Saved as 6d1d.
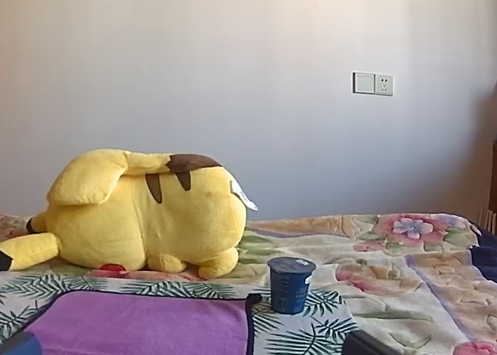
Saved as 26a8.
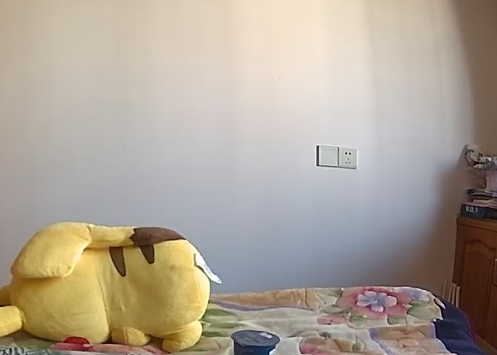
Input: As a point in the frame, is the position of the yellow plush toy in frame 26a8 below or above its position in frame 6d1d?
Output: Below.
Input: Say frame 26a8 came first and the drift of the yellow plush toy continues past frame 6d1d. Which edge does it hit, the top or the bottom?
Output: The top.
